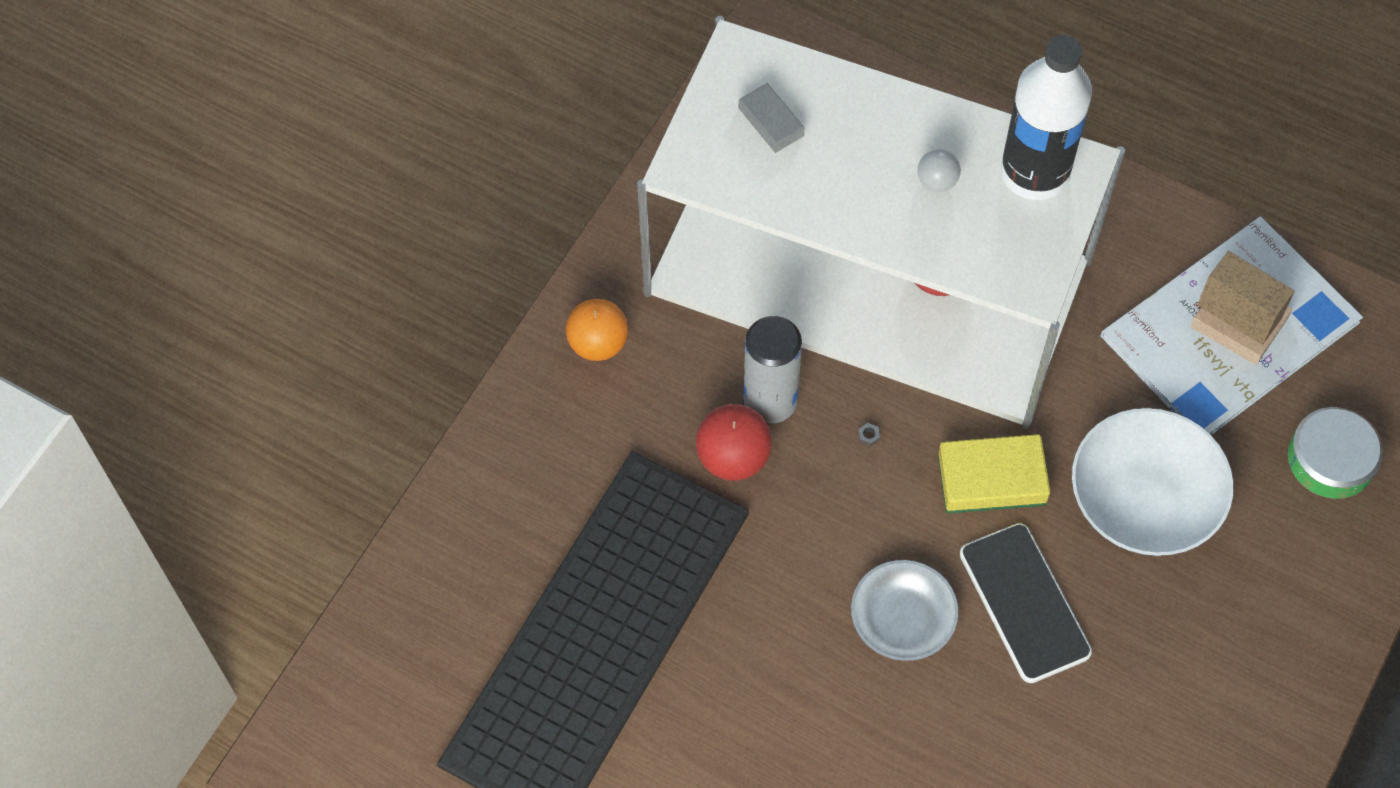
Q: what is distance between the bowl at column 1152, row 481 and the phone at column 1025, row 603
In meters, please. Answer in JSON.
A: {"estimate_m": 0.18}
Q: How far is the nut at column 869, row 429 away from the surface at column 1396, row 265, in meters? Answer in JSON.
A: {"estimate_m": 1.38}
Q: What's the distance from my viewpoint to the bowl at column 1152, row 481, in meters? Answer in JSON.
A: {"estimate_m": 2.22}
Q: Which is farther out, the surface at column 1396, row 265 or the surface at column 954, row 464? Answer in JSON.
A: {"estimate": "surface at column 1396, row 265"}
Q: Work out whether the surface at column 130, row 205 or the sponge at column 993, row 473 is the more distant one. Answer in JSON.
A: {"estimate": "surface at column 130, row 205"}
Q: I'd like the distance from the camera to the phone at column 1025, row 603. In meters, please. Answer in JSON.
A: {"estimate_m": 2.16}
Q: Give me the depth of the surface at column 1143, row 354. In meters, please. Answer in JSON.
A: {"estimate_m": 2.27}
Q: How far is the nut at column 869, row 429 from me, looking through this camera, in meters? Answer in JSON.
A: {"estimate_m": 2.24}
